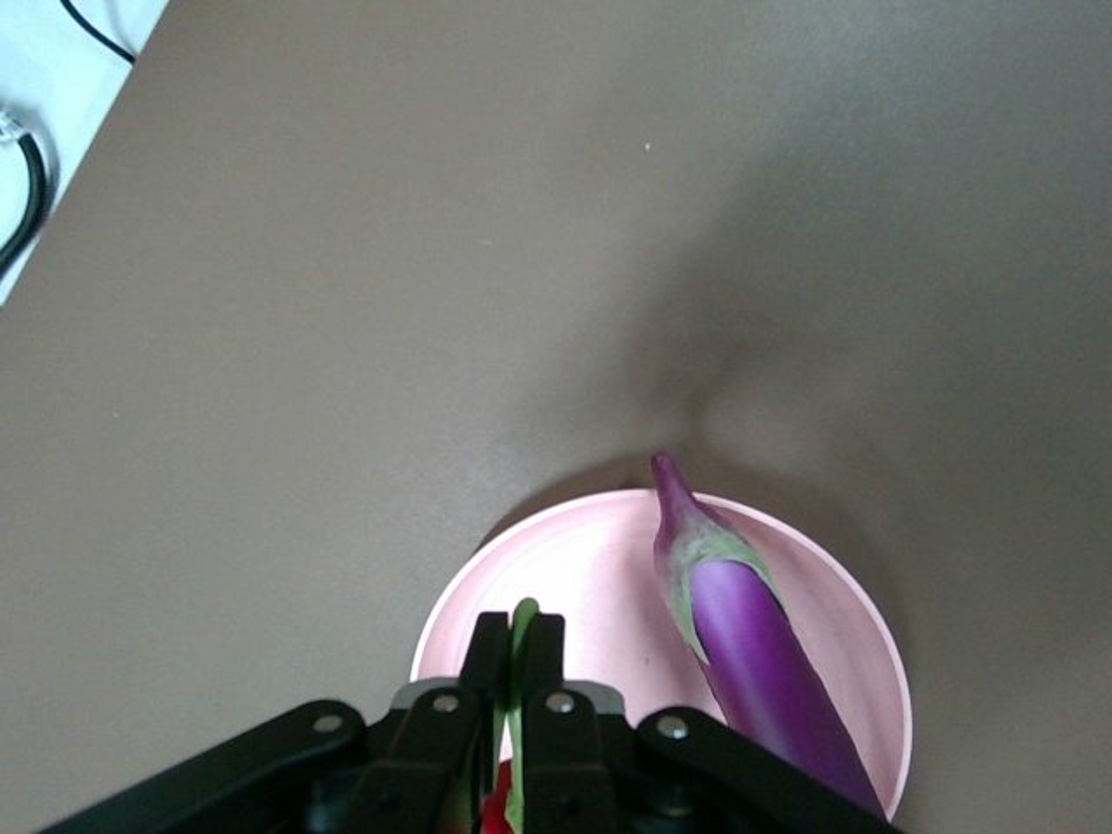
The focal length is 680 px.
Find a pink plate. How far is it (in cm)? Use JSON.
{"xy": [581, 556], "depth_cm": 28.0}
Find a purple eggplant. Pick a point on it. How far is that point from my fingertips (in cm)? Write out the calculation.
Where the fingertips would meet: pixel (519, 679), depth ≈ 16.4 cm
Purple eggplant: pixel (723, 600), depth ≈ 22.9 cm
Ahead = object depth − fingertip depth = 22.9 − 16.4 = 6.5 cm
Right of the fingertips ≈ 6.5 cm
Down from the fingertips ≈ -0.2 cm
Distance = √(ahead² + right² + down²) = √(6.5² + 6.5² + (-0.2)²) = 9.2 cm
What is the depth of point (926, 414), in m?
0.261
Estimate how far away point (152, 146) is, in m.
0.280
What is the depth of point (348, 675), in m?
0.307
